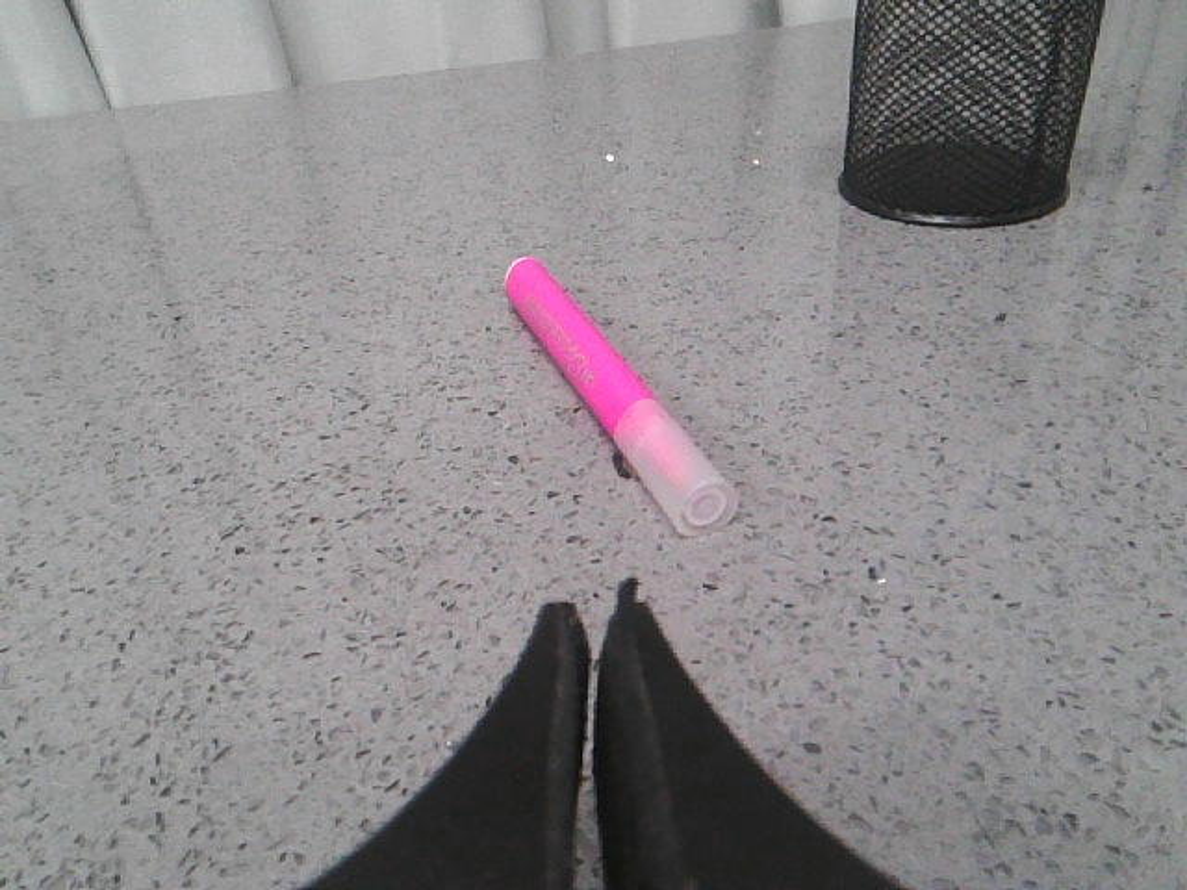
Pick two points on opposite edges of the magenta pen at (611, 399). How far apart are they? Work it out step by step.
Real size ~ 1.5 cm
Opposite edges: (594, 414), (638, 377)
Size in the image = sqrt((638 - 594)**2 + (414 - 377)**2) = 57 px
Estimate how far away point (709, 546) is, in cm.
20.1
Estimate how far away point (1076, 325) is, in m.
0.263
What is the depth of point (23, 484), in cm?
23.9
